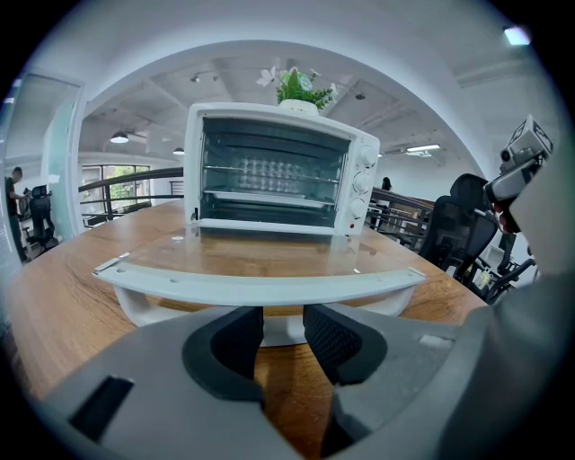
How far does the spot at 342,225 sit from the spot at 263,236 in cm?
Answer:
approx 19.2 cm
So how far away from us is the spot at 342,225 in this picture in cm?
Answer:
Roughly 32.0 cm.
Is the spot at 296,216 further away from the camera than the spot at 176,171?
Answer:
no
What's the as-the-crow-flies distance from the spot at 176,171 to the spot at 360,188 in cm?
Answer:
My estimate is 121.7 cm.
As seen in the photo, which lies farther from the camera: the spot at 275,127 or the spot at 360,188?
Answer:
the spot at 360,188
